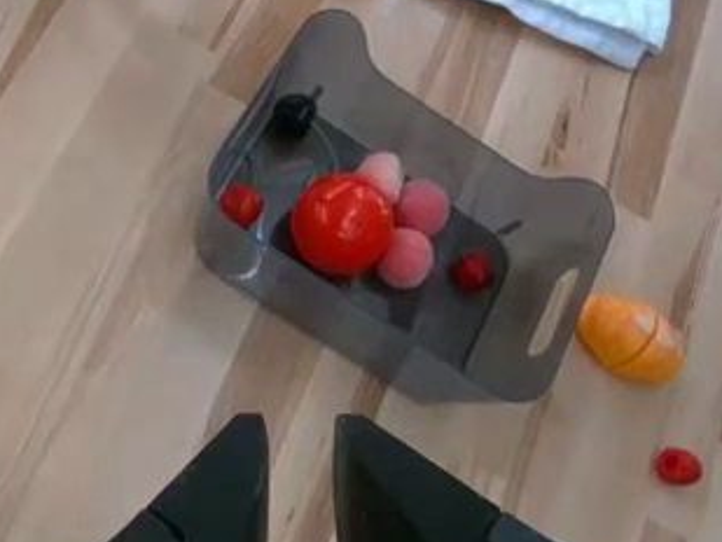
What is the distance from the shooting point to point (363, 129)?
470 mm

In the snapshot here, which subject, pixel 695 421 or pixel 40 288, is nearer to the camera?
pixel 40 288

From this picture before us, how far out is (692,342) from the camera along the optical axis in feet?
1.753

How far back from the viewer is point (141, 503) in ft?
1.196

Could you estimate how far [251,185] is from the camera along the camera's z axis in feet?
1.438

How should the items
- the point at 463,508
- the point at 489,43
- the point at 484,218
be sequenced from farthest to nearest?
the point at 489,43 → the point at 484,218 → the point at 463,508

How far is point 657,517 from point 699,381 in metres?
0.097

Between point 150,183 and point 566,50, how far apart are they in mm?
318

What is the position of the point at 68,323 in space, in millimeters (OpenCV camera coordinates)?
(-152, 27, 376)

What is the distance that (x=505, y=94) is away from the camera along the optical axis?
53.7 centimetres

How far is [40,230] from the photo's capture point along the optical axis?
385 millimetres

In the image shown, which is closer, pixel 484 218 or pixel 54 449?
pixel 54 449

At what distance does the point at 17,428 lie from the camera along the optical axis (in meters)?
0.351

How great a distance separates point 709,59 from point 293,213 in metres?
0.379

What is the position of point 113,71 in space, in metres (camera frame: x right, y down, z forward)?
(-0.143, -0.116, 0.429)

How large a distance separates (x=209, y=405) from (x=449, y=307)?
159 millimetres

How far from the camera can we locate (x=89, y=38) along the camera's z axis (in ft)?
1.409

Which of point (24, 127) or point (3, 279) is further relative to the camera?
point (24, 127)

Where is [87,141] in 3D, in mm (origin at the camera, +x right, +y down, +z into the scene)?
(-153, -73, 410)

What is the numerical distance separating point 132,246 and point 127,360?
6.4cm

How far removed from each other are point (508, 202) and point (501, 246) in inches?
1.25

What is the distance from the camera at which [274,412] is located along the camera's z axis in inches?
16.01

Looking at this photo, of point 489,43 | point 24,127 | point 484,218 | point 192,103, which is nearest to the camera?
point 24,127
